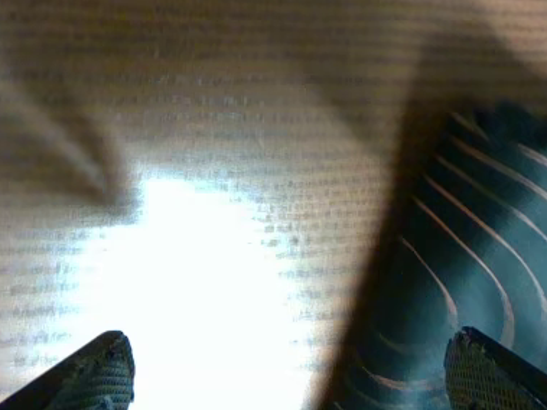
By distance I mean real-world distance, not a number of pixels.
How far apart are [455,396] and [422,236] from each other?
0.05 meters

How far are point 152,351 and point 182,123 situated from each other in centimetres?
6.8

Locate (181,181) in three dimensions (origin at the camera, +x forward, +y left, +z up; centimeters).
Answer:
(12.2, 2.4, 0.6)

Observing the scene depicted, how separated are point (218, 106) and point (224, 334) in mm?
68

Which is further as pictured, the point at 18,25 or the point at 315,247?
the point at 315,247

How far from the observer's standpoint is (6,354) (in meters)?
0.13

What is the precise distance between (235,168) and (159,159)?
0.064 ft

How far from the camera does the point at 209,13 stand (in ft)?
0.35

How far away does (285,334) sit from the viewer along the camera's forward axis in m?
0.15

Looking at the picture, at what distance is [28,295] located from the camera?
124 mm

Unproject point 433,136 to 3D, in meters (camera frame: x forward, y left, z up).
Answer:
(0.134, -0.046, 0.020)

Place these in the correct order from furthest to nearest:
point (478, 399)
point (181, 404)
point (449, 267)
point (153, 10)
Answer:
point (181, 404), point (449, 267), point (153, 10), point (478, 399)

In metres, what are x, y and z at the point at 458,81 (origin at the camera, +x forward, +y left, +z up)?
(0.129, -0.052, 0.035)

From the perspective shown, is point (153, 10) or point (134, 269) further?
point (134, 269)

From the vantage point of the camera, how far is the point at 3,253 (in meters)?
0.12

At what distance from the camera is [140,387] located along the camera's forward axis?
14.3 centimetres

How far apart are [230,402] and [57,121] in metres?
0.10

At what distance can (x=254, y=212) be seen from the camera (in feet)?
0.43

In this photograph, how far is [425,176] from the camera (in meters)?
0.13

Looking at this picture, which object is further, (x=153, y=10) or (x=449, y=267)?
(x=449, y=267)

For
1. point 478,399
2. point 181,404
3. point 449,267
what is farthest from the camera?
point 181,404

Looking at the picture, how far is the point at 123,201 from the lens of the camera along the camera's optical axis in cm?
12.0

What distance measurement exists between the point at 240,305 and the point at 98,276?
40 millimetres
